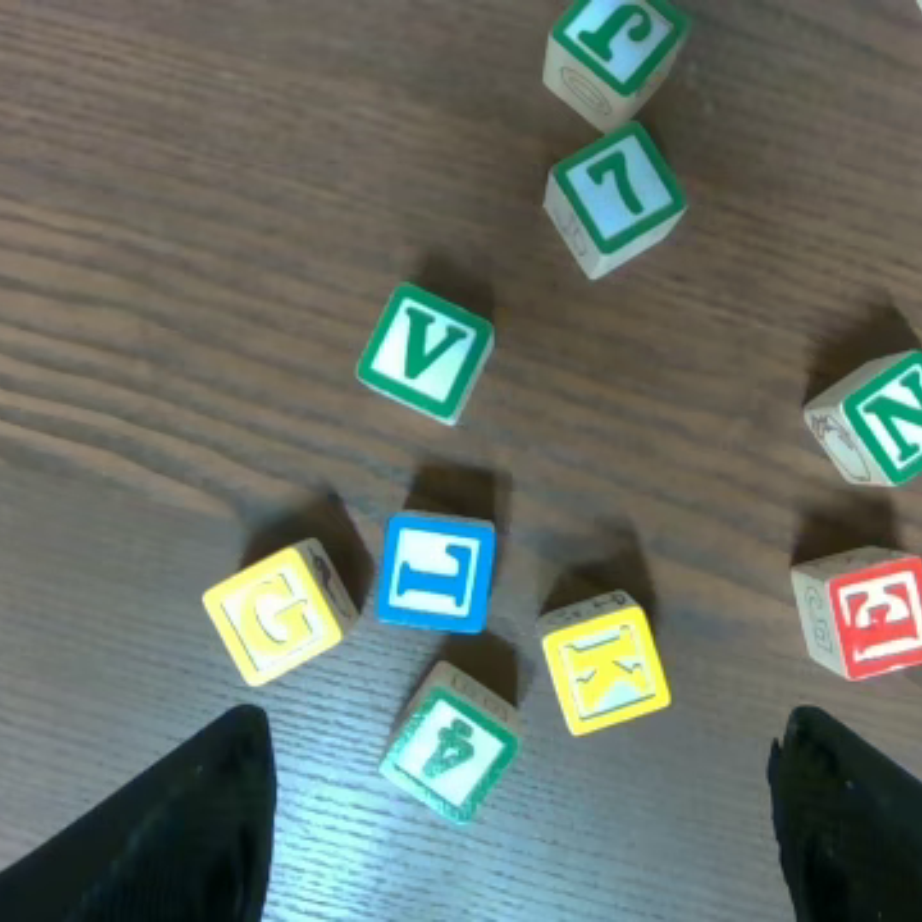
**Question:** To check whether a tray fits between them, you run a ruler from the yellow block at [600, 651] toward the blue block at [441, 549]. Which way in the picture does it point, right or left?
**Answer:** left

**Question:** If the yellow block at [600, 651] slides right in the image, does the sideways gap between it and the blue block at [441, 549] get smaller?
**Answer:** no

